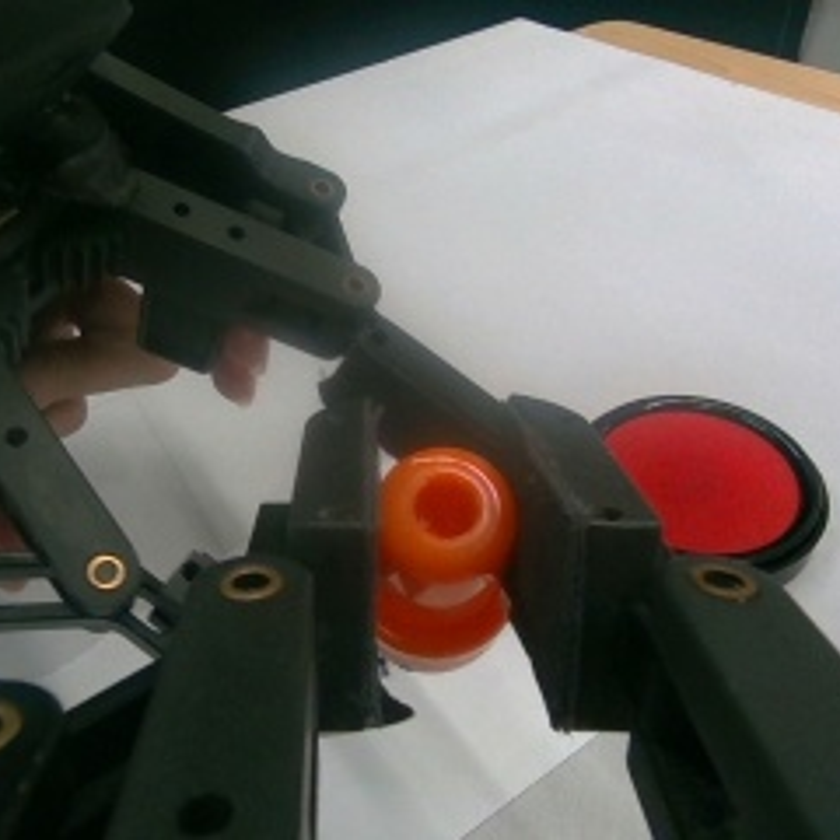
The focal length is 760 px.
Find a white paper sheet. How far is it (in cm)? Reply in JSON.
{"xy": [638, 232], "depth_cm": 33.6}
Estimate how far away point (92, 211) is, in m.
0.124
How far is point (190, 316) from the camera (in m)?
0.143
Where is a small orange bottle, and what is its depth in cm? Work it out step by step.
Position in the image: (449, 519)
Edge pixels: (448, 449), (448, 666)
Span in pixels = 666 - 449 = 217 px
True span ≈ 2.7 cm
Depth = focal length * true span / span in pixels = 760 * 2.7 / 217 = 9.5 cm
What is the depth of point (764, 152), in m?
0.377
